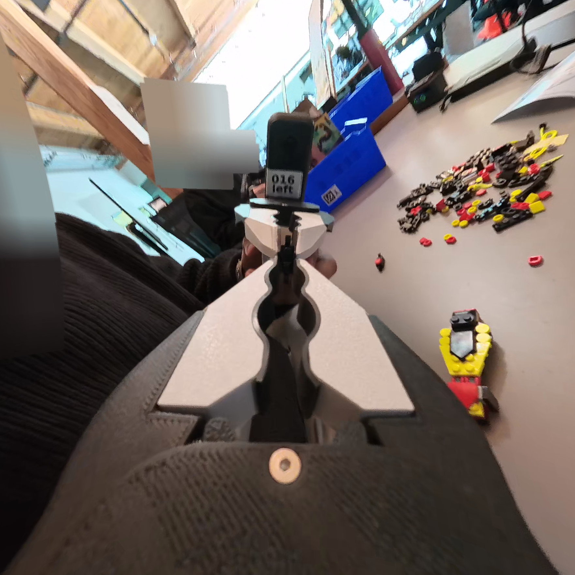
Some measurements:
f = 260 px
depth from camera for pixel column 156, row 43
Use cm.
Its depth is about 419.2 centimetres.

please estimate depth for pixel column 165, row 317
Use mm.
About 297 millimetres from the camera.

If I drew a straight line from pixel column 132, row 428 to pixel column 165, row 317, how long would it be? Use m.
Roughly 0.259 metres.

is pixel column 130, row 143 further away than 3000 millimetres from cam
no

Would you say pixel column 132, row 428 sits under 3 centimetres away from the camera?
no

